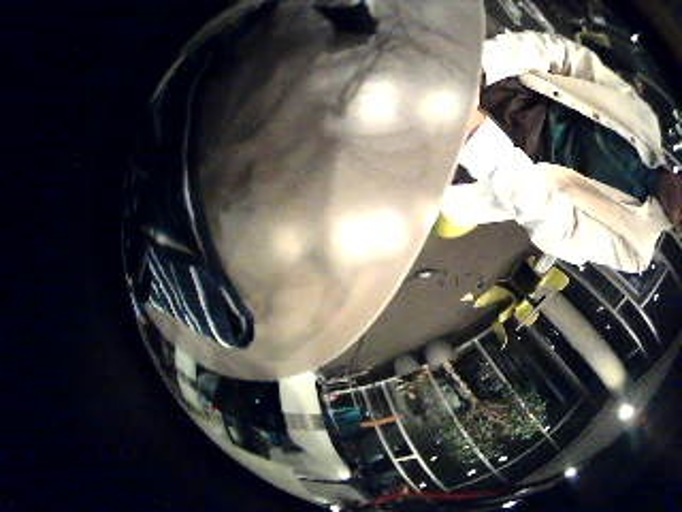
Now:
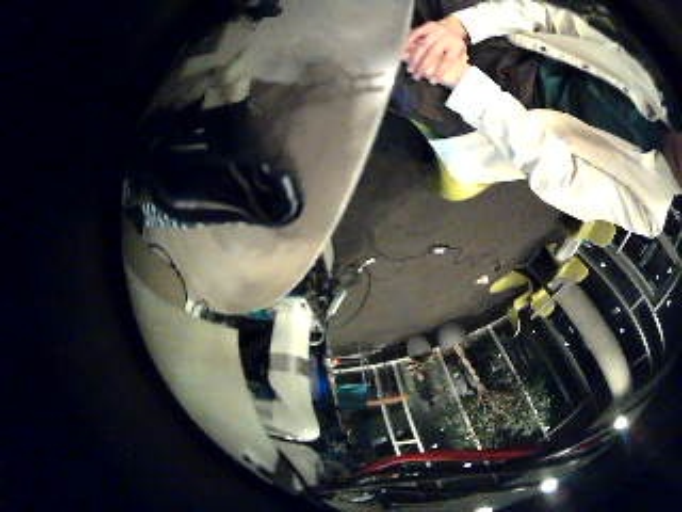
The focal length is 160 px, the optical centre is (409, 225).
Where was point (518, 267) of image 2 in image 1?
[500, 282]
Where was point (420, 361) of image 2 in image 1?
[410, 380]
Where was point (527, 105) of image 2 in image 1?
[532, 156]
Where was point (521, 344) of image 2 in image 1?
[508, 353]
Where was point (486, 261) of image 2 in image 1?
[470, 279]
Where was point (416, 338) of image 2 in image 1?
[403, 357]
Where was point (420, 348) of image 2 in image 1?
[408, 367]
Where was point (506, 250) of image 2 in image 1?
[488, 267]
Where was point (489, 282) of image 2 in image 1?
[473, 299]
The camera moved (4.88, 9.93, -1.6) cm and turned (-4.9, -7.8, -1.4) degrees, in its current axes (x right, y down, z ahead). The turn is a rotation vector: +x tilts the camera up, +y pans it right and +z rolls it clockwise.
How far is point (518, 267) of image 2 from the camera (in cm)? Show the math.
Same point in image 1: (500, 282)
Lens distortion: too large to triangulate
Estimated depth ≈ 212.3 cm
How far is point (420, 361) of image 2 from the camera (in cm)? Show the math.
Same point in image 1: (410, 380)
Lens distortion: too large to triangulate
Estimated depth ≈ 214.8 cm
